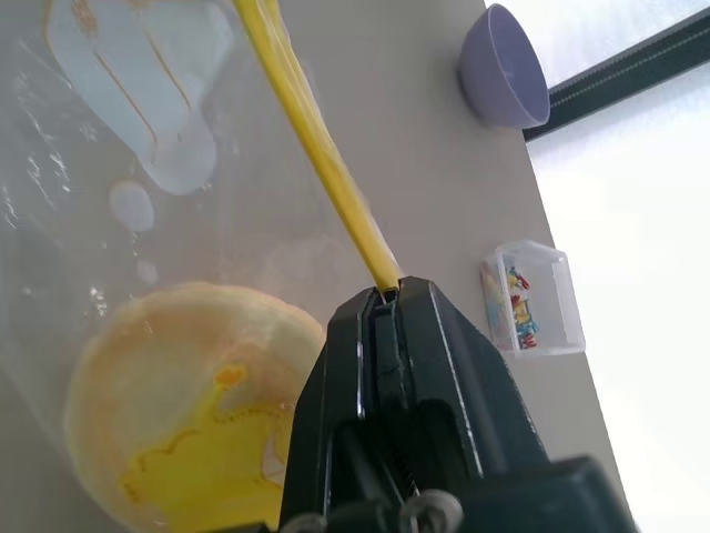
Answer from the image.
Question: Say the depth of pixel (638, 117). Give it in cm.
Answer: Its depth is about 67.3 cm.

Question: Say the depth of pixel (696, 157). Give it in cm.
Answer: The depth is 61.6 cm.

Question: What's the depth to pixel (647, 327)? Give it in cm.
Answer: About 66.6 cm from the camera.

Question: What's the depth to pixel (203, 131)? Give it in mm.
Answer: Roughly 211 mm.

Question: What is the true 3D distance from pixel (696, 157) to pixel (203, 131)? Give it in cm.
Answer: 70.2 cm

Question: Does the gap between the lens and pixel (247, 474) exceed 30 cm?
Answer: nope

